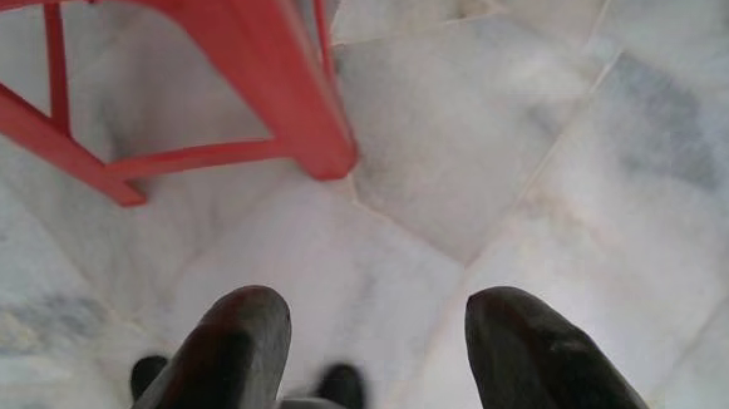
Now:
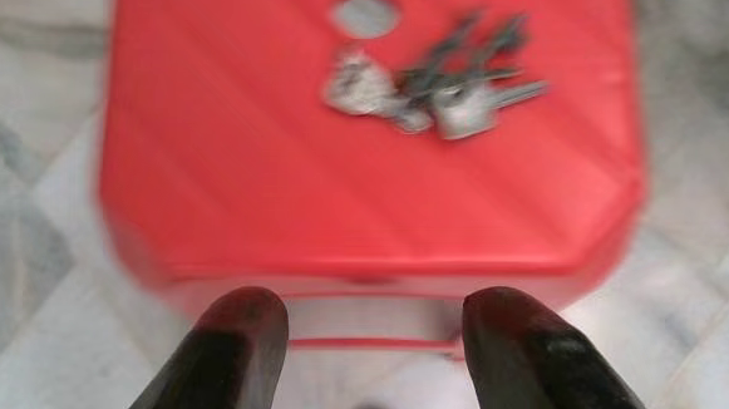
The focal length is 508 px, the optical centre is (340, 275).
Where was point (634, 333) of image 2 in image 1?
[497, 130]
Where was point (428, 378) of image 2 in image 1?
[295, 200]
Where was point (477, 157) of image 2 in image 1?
out of view
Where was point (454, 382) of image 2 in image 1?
[321, 201]
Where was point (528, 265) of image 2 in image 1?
out of view
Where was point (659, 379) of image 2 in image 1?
[525, 173]
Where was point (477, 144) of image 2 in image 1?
out of view
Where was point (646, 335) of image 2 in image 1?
[510, 131]
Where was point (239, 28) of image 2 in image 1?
out of view
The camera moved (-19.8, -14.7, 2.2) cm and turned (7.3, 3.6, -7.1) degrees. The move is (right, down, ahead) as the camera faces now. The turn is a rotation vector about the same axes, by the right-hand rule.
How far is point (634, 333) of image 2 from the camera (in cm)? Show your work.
Match in image 1: (497, 130)
Lens distortion: small
With the camera's turn undone = (497, 130) rotated by (-7.3, -3.6, 7.1) degrees = (471, 217)
Disparity in x = 471 - 634 = -163 px
Pixels from centre = 471 - 340 = 131 px
Depth = (focal length * move right - pixels from centre * move ahead) / disparity = (508 * (-19.8) - 131 * 2.2) / (-163) = (-10058.4 - 288.2) / (-163) = -10346.6 / (-163) = 63.5 cm
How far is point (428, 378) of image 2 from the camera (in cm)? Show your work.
Match in image 1: (295, 200)
Lens distortion: small
With the camera's turn undone = (295, 200) rotated by (-7.3, -3.6, 7.1) degrees = (269, 258)
Disparity in x = 269 - 428 = -159 px
Pixels from centre = 269 - 340 = -71 px
Depth = (focal length * move right - pixels from centre * move ahead) / disparity = (508 * (-19.8) - (-71) * 2.2) / (-159) = (-10058.4 - (-156.2)) / (-159) = -9902.2 / (-159) = 62.3 cm
